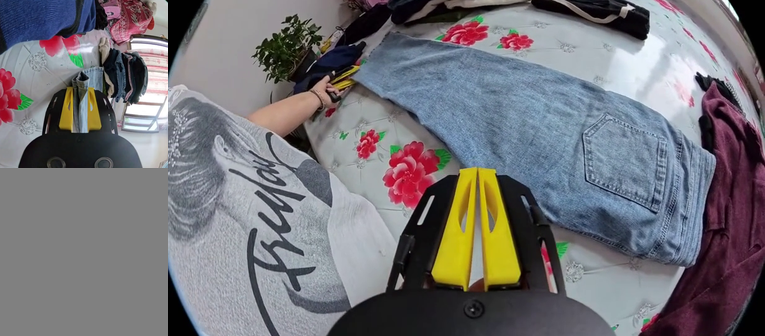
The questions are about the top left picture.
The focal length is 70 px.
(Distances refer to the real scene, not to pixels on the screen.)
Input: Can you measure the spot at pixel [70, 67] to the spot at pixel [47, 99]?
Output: Approx. 3.8 inches
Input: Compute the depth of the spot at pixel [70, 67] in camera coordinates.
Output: Approx. 6.7 inches
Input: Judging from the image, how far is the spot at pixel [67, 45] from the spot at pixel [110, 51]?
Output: Approx. 17.1 inches
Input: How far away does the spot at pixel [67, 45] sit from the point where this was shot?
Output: Approx. 5.9 inches
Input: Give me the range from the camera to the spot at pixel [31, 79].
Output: Approx. 3.5 inches
